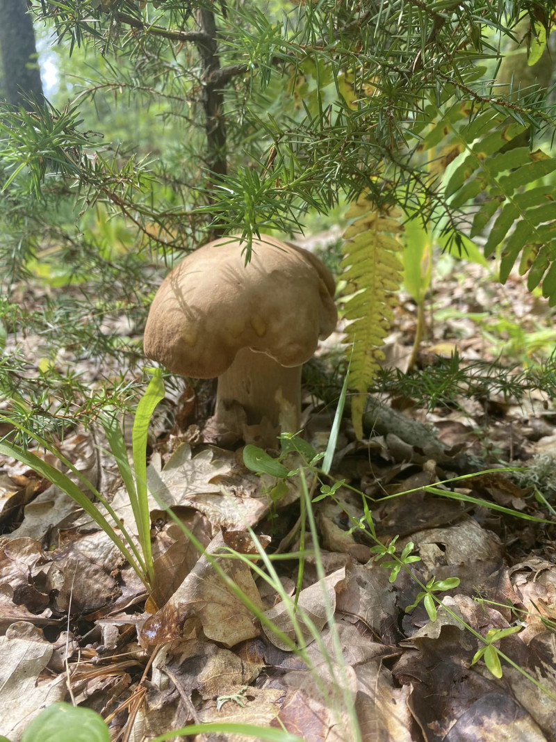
The curled dry leaf near (204, 487) further away than the broad green leaf near (142, 462)?
Answer:
yes
The mushroom near (244, 324) further away than the sprig of small leaves near (429, 596)?
Answer:
yes
Point (518, 343) further away than point (19, 486)?
Answer:
yes
The yellowing fern leaflet further away than point (99, 606)?
Answer:
yes
Distance of point (408, 63) from the lens?
Answer:
around 275 mm
How far does the broad green leaf near (142, 462) sit from the mushroom near (244, 324)?
Answer:
around 91 mm
